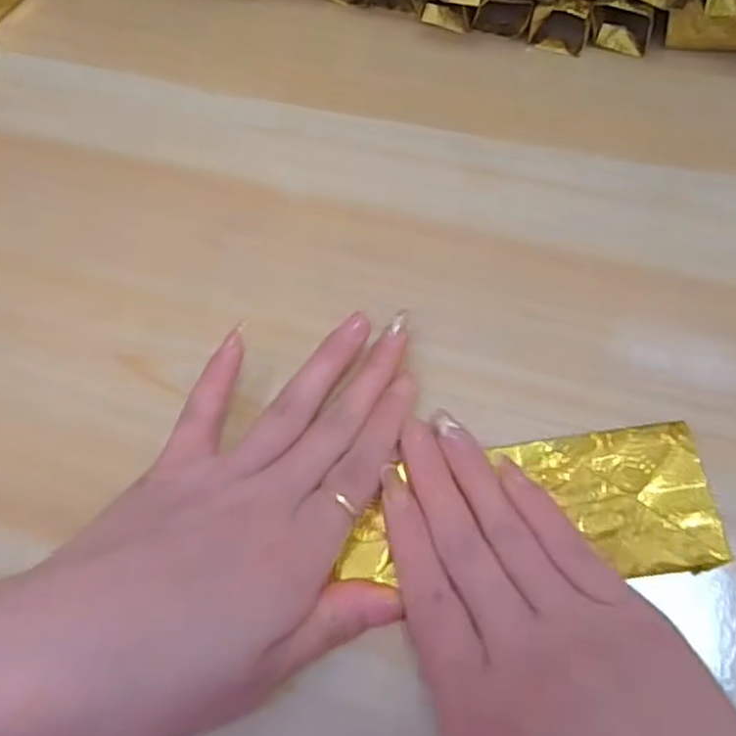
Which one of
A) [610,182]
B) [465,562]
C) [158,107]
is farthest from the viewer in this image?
[158,107]

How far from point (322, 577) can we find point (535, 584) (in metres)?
0.067

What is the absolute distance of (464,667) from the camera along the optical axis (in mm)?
229

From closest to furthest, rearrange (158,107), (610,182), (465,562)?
(465,562), (610,182), (158,107)

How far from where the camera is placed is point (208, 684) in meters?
0.223

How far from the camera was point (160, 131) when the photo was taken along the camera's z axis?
13.38 inches

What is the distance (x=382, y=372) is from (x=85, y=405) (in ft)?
0.381

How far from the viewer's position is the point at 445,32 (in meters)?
0.349

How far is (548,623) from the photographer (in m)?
0.228

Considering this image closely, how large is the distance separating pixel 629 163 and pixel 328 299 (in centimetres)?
15.2

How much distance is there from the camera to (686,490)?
0.247m

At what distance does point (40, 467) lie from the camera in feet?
0.939

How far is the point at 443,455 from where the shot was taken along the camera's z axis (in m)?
0.263

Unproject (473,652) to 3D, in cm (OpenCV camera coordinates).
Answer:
(3.3, 8.2, 23.1)

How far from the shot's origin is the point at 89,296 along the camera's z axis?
314mm

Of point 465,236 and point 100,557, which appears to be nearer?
point 100,557

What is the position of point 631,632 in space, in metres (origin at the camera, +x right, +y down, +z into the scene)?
(0.078, 0.076, 0.221)

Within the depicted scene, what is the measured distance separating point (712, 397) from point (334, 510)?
148 millimetres

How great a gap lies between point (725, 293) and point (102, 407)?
0.831 feet

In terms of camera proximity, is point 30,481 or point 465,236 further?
point 465,236

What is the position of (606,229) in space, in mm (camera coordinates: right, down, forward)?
(107, -62, 307)

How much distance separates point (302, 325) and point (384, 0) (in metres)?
0.193
